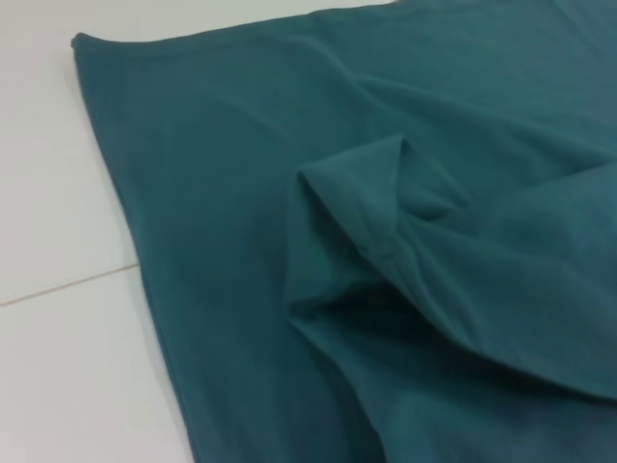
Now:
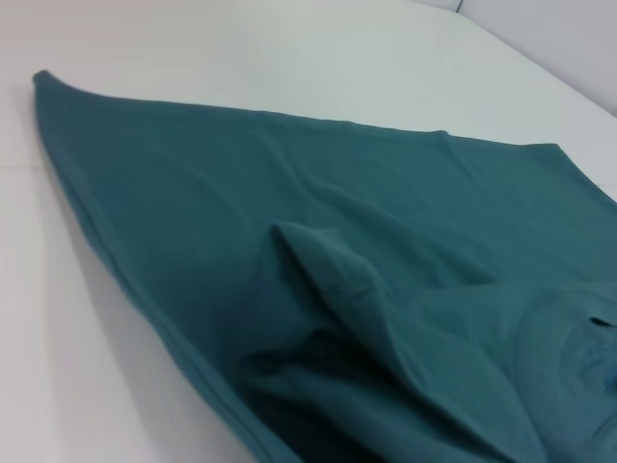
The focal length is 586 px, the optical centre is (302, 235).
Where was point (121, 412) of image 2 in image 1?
out of view
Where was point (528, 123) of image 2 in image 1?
out of view
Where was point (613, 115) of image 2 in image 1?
out of view
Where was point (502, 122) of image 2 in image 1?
out of view
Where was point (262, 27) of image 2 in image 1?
out of view
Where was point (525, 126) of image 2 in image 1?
out of view
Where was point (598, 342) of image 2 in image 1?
out of view
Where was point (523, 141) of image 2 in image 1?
out of view
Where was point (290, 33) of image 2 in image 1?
out of view
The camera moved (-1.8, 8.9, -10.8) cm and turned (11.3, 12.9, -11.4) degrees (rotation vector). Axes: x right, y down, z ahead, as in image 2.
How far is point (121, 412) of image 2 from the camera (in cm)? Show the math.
Same point in image 1: out of view, so can't triangulate
Depth by eye ~ 24.0 cm
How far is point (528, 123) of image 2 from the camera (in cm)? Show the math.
Same point in image 1: out of view, so can't triangulate
Depth by eye ~ 73.6 cm
